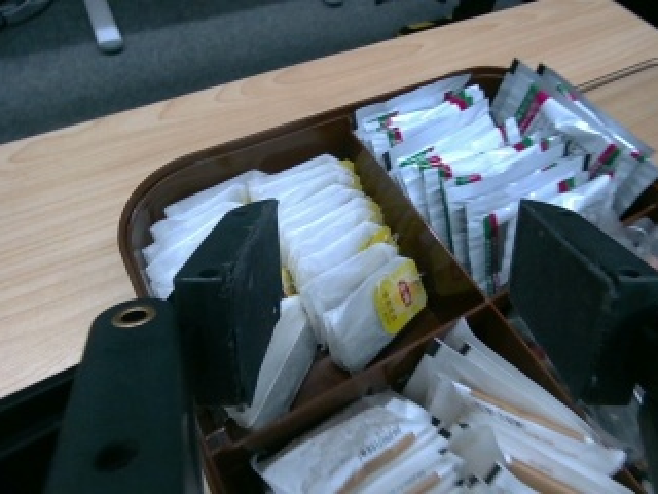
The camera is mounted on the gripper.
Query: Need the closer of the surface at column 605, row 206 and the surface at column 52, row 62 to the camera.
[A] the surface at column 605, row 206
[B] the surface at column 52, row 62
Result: [A] the surface at column 605, row 206
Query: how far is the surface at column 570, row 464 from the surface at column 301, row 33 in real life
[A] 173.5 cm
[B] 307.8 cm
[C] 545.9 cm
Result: [A] 173.5 cm
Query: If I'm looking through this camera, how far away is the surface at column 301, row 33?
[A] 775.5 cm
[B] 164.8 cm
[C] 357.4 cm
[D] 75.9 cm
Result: [B] 164.8 cm
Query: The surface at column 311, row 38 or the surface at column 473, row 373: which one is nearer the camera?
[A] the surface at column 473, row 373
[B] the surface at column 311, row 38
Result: [A] the surface at column 473, row 373
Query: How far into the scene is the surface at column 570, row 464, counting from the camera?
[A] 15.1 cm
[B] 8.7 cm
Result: [A] 15.1 cm
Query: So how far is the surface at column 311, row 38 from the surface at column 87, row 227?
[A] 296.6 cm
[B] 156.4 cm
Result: [B] 156.4 cm
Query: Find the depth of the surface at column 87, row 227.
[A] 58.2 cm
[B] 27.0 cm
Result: [B] 27.0 cm
